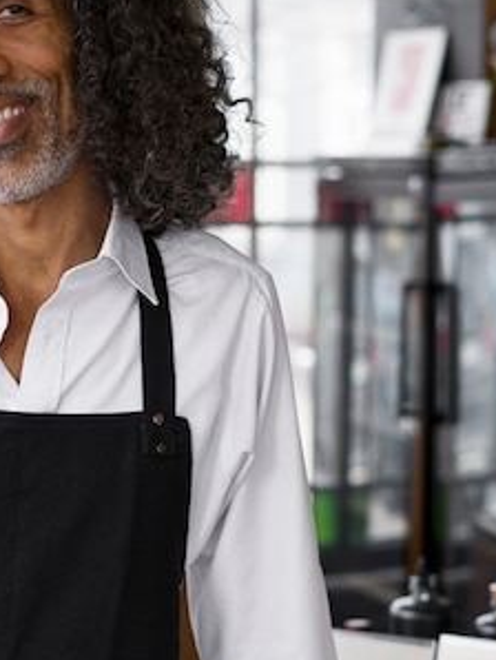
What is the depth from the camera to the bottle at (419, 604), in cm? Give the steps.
Opposite edges: (419, 559), (419, 638)
Physical span across the view ≈ 9.6 cm
Span in the image = 638 - 559 = 79 px
Focal length ≈ 2040 px
Depth = focal length × physical span / span in the image = 2040 × 9.6 / 79 = 247.9 cm
